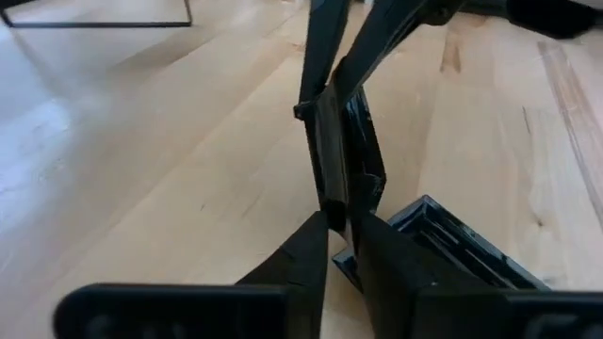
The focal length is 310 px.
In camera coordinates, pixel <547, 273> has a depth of 14.0 cm.
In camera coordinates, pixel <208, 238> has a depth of 15.3 cm.
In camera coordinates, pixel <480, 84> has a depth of 26.8 cm.
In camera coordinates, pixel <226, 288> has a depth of 3.6 cm.
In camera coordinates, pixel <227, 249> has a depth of 14.9 cm.
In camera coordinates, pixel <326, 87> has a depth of 11.2 cm.
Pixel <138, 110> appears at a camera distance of 23.2 cm.
